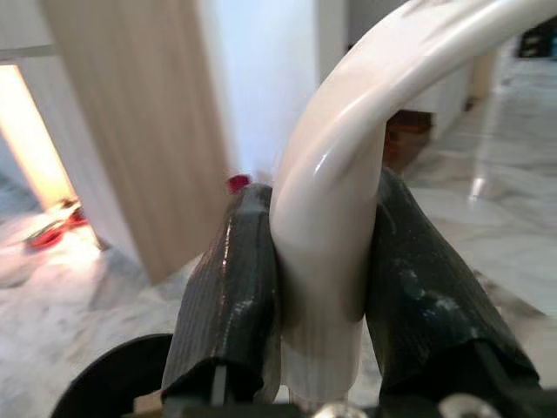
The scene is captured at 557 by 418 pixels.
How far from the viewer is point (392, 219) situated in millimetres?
67

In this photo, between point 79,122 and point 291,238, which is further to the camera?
point 79,122

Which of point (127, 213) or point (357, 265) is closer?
point (357, 265)

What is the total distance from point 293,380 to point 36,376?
1.19 meters

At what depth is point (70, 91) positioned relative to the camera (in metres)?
0.91

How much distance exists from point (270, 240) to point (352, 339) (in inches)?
1.43

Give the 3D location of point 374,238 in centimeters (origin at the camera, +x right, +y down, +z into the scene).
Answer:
(1.8, 0.7, 6.8)

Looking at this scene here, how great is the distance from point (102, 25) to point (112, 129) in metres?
0.26

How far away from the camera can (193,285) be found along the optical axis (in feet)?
0.20

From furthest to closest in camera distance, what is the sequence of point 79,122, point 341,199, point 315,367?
point 79,122 > point 315,367 > point 341,199

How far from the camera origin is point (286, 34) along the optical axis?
927 millimetres

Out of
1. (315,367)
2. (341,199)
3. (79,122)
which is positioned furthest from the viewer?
(79,122)

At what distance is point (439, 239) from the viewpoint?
65mm

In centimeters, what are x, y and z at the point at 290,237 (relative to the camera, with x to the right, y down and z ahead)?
(0.2, 0.6, 6.4)

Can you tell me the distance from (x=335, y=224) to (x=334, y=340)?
0.110 ft

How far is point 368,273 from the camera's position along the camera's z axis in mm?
71

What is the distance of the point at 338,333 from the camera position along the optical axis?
0.08m

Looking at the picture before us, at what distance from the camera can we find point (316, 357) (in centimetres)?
8.3

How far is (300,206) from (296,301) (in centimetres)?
2.3

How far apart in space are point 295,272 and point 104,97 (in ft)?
3.35

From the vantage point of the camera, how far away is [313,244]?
63 mm

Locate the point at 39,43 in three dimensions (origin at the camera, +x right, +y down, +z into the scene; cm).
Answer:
(-61.9, -41.0, 91.0)

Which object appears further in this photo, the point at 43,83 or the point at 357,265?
the point at 43,83
